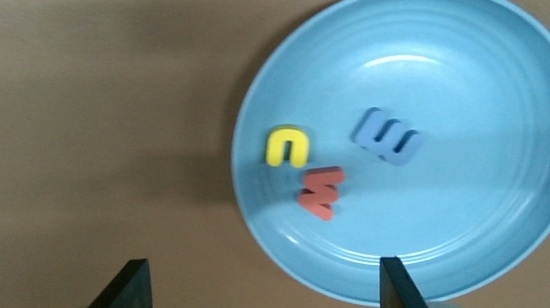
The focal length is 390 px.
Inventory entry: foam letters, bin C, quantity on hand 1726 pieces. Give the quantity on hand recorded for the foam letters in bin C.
1726 pieces
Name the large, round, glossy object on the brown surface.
A light blue plate
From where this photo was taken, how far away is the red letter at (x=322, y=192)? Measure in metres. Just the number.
0.240
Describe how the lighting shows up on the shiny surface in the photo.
Bright, whitish reflections of light show on the glossy surface.
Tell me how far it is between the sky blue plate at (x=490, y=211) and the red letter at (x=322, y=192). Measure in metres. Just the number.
0.108
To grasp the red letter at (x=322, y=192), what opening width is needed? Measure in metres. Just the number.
0.023
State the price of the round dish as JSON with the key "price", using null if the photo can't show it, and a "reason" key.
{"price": null, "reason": "The price can't be told from the photo."}
